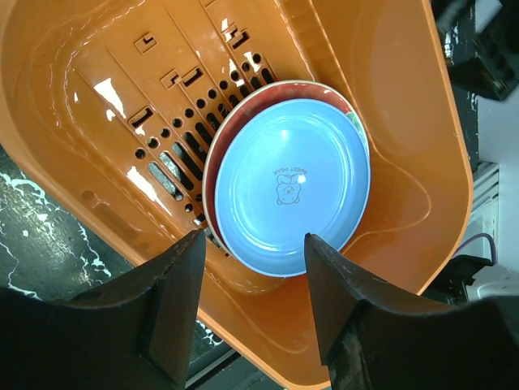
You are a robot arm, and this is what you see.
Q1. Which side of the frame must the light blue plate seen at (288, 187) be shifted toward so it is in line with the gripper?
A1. left

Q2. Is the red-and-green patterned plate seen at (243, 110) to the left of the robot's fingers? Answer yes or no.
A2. Yes.

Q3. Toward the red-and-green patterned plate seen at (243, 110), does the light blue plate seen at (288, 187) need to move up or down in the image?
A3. up

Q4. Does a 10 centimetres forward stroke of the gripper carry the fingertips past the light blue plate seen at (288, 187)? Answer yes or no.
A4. No.

